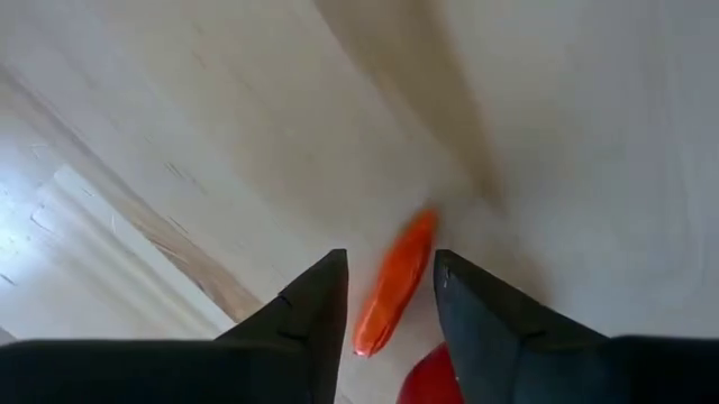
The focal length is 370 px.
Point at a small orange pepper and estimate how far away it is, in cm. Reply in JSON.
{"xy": [408, 254], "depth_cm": 11.1}
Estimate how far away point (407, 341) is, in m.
0.134
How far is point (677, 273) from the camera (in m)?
0.114
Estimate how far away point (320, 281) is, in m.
0.081
